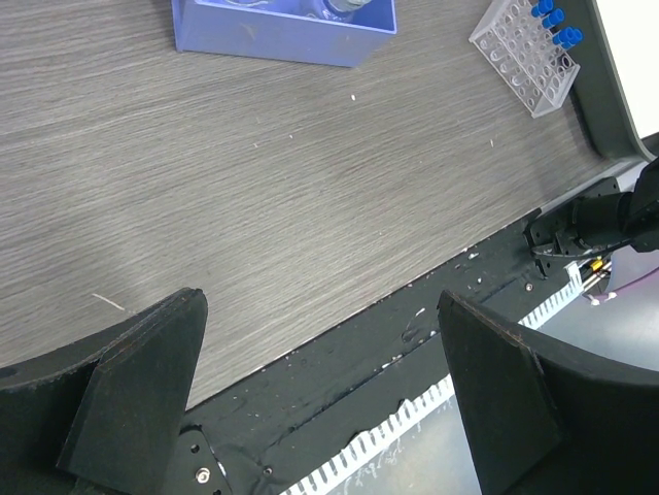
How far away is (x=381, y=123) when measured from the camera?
405 millimetres

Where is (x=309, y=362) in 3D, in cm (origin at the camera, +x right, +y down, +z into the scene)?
(-1.8, 9.9, 35.7)

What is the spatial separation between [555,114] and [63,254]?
571mm

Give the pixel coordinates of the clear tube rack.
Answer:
(521, 57)

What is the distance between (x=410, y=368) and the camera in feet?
1.316

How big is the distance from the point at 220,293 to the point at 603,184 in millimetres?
523

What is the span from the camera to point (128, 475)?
92 mm

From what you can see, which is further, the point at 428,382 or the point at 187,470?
the point at 428,382

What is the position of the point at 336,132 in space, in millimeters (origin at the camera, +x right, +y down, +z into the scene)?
(6, -111, 382)

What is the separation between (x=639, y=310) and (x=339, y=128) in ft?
1.733

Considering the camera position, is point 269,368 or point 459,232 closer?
point 269,368

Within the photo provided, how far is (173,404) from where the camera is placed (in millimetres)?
119

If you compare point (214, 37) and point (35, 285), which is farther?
point (214, 37)

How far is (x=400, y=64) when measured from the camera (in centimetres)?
41.9

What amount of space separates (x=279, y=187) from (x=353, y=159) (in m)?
0.082

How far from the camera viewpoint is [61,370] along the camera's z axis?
75mm

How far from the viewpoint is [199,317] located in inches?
5.61

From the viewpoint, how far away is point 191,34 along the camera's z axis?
0.297 meters
